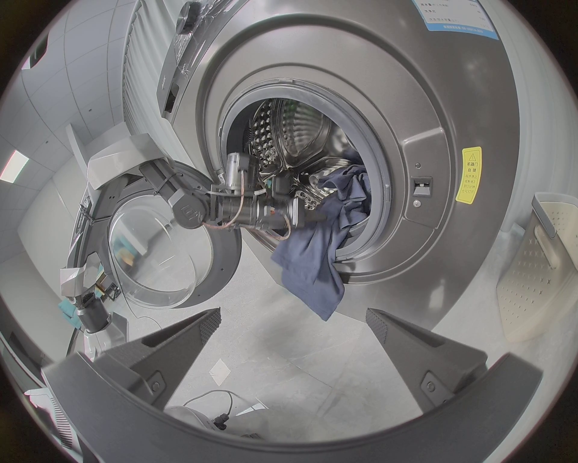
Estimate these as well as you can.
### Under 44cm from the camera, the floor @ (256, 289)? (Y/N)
N

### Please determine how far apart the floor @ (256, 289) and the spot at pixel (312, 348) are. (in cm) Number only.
40.6

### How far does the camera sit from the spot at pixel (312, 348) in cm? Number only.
44.0

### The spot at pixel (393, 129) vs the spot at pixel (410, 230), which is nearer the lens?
spot at pixel (393, 129)

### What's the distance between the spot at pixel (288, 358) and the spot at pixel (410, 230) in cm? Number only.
53.8

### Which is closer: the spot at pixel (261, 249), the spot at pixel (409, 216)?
spot at pixel (409, 216)

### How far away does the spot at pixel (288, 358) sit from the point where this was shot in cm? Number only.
43.9

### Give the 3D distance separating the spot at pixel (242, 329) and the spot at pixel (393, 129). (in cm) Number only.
77.1

